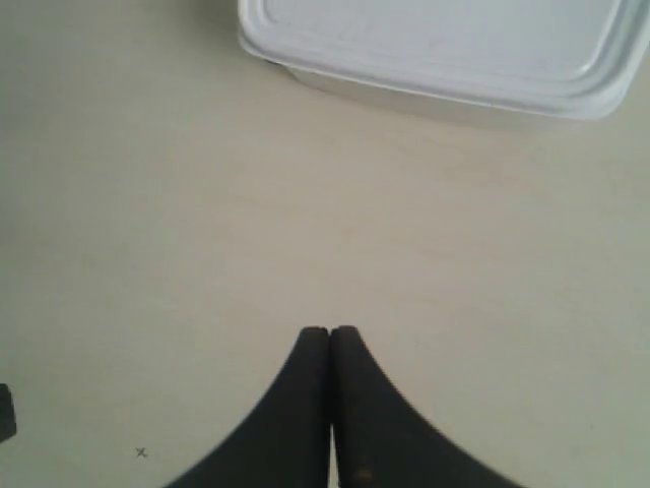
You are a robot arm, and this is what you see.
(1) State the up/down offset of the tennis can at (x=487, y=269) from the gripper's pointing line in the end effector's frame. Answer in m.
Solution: not in the image
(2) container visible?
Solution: yes
